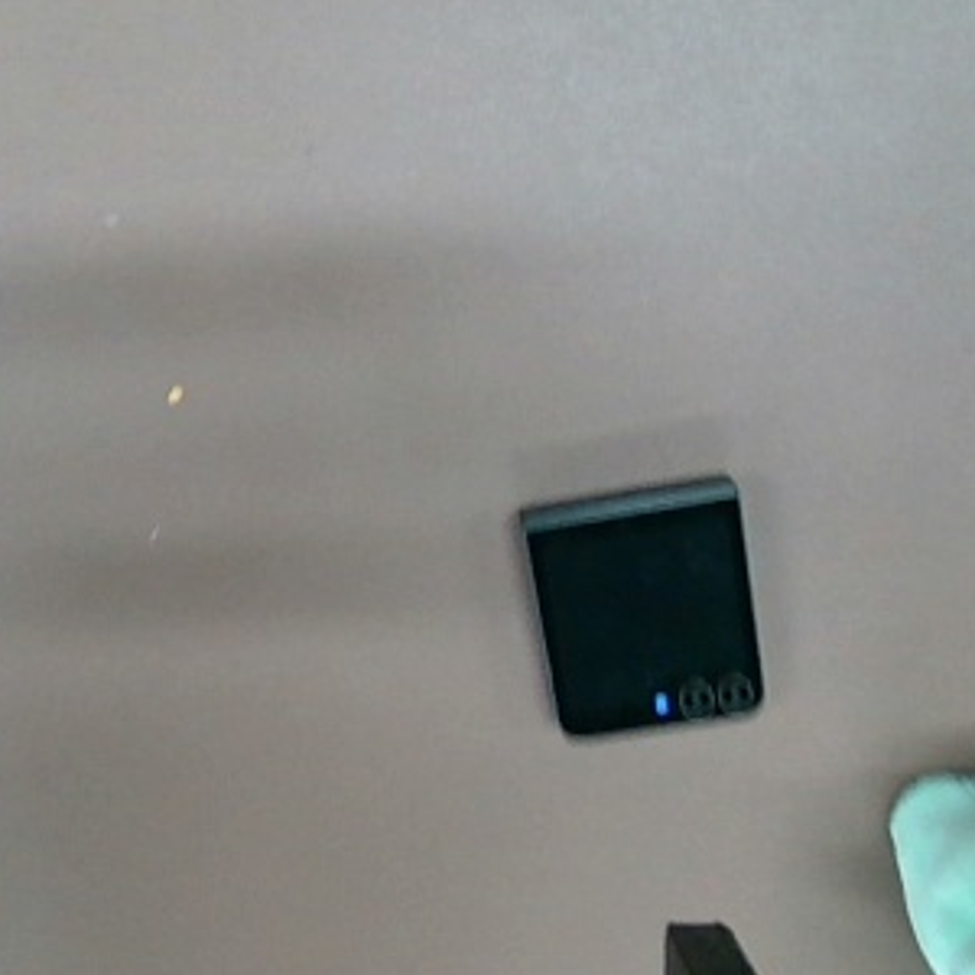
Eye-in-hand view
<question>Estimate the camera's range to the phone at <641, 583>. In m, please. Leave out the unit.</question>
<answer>0.422</answer>
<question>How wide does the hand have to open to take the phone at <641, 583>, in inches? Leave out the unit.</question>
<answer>2.8</answer>
